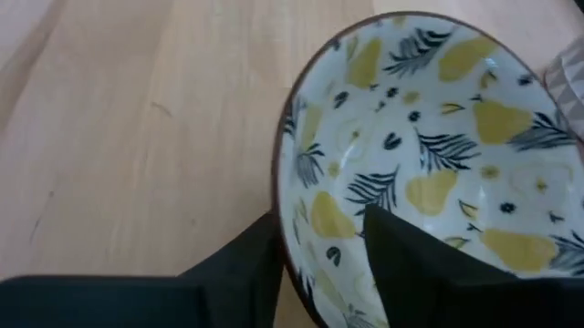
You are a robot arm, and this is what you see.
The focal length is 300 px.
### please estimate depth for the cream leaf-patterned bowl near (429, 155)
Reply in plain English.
The cream leaf-patterned bowl near (429, 155) lies at roughly 13.8 centimeters from the camera.

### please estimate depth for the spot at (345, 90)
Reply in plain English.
The spot at (345, 90) lies at roughly 11.2 centimeters from the camera.

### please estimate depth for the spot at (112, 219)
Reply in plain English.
The spot at (112, 219) lies at roughly 11.2 centimeters from the camera.

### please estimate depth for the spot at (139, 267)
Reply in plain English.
The spot at (139, 267) lies at roughly 10.7 centimeters from the camera.

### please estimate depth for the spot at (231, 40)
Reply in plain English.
The spot at (231, 40) lies at roughly 17.0 centimeters from the camera.

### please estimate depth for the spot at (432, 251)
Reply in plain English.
The spot at (432, 251) lies at roughly 6.9 centimeters from the camera.

